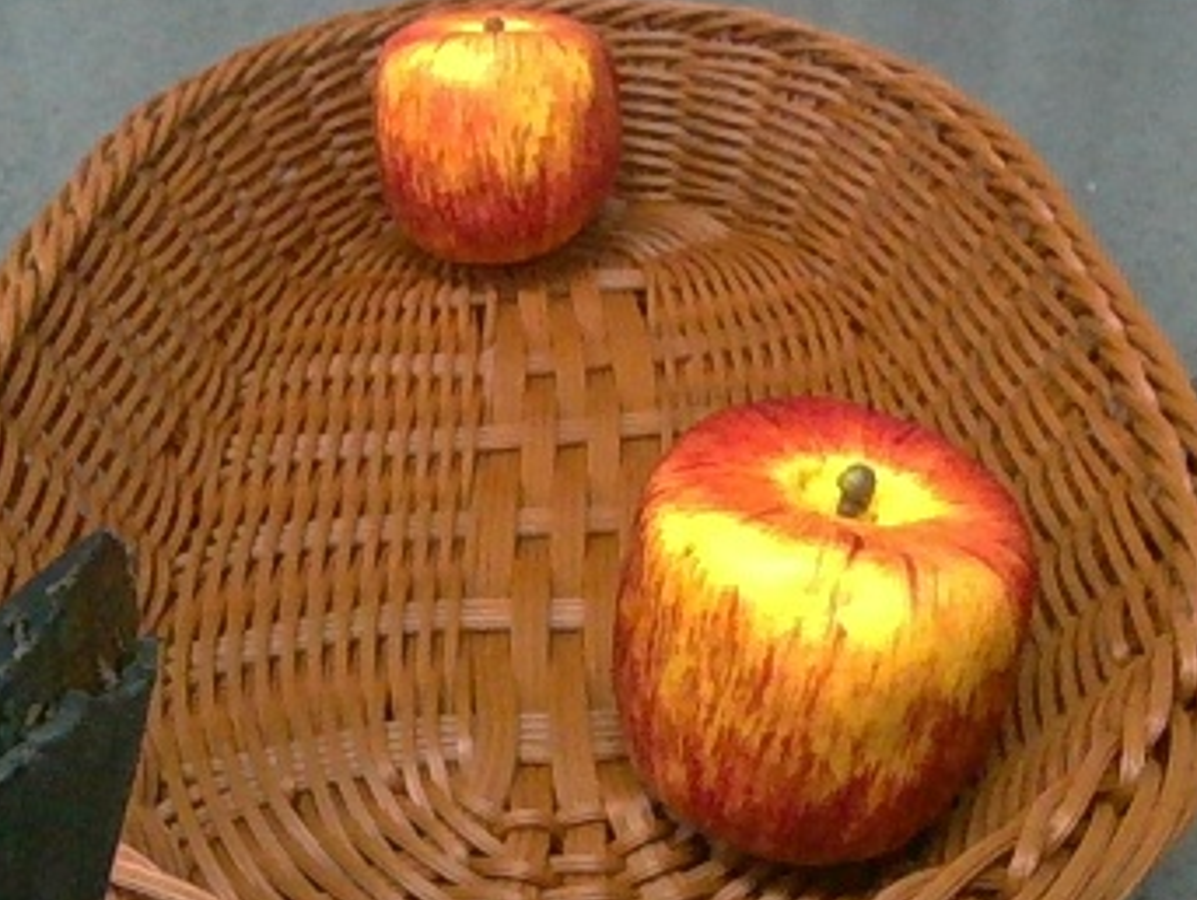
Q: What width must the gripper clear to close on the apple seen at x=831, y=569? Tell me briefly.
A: I'd put it at 2.4 inches.
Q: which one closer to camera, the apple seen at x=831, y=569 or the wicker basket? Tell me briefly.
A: The apple, it seems.
